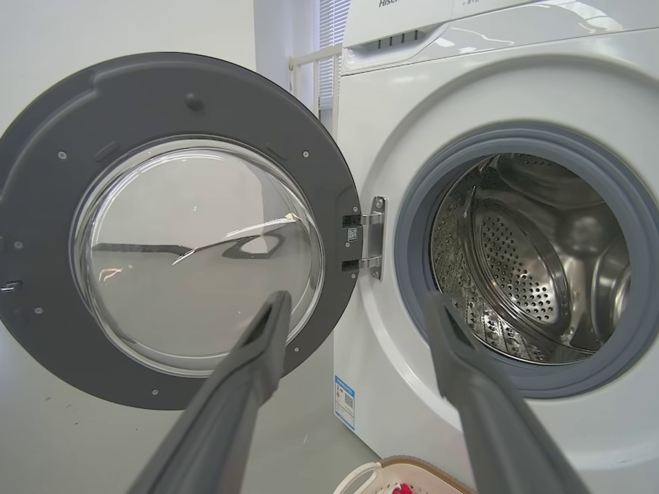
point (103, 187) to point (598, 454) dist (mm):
595
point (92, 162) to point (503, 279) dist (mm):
749
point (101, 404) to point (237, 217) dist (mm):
727
